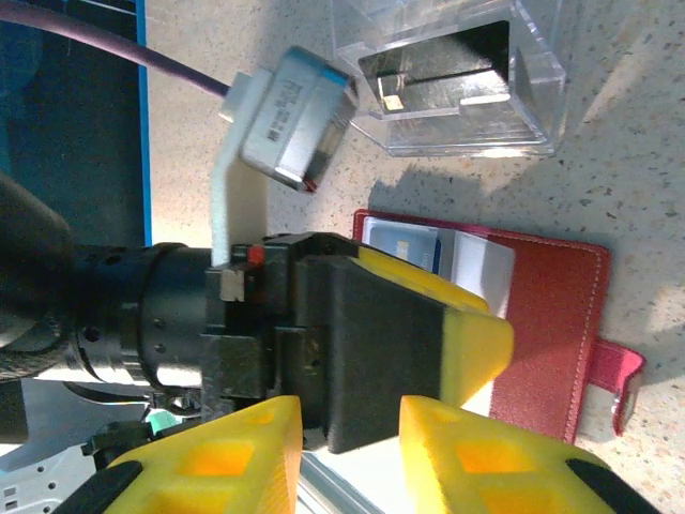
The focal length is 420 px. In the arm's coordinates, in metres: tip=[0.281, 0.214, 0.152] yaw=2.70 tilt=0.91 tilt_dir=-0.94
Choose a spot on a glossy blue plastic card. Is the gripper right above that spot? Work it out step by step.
Glossy blue plastic card: pixel (405, 244)
Going straight down, the gripper lands at: (473, 368)
Error right in the picture ≈ -0.097 m
Error up in the picture ≈ 0.034 m
Picture right, in the arm's axes = (cos(yaw), sin(yaw)) = (cos(2.70), sin(2.70)) = (-0.904, 0.427)
Picture up, in the arm's axes = (-sin(yaw), cos(yaw)) = (-0.427, -0.904)
Move = error right · picture right + error up · picture up = -0.097 · (-0.904, 0.427) + 0.034 · (-0.427, -0.904) = (0.073, -0.072) m
New position = tip + move = (0.281, 0.214) + (0.073, -0.072) = (0.354, 0.142) m
Length of the move = √(0.073² + (-0.072)²) = 0.103 m
Lined up (within 0.02 m)? 0.103 ≥ 0.02, so no
